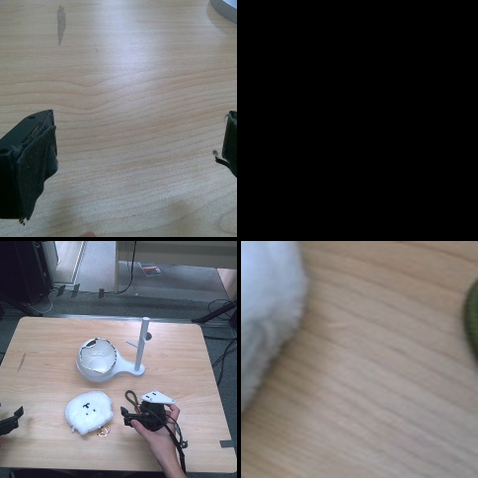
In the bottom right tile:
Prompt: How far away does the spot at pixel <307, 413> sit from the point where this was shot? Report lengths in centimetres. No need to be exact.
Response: Roughly 17 cm.

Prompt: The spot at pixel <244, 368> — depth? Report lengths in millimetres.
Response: Roughly 163 mm.

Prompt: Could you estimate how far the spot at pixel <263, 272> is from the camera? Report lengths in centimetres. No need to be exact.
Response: Roughly 17 cm.

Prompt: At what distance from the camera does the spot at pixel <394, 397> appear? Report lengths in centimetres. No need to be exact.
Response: Roughly 17 cm.

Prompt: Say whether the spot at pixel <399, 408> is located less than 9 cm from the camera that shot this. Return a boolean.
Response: False

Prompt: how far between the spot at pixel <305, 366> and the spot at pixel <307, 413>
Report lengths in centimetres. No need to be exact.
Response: Roughly 2 cm.

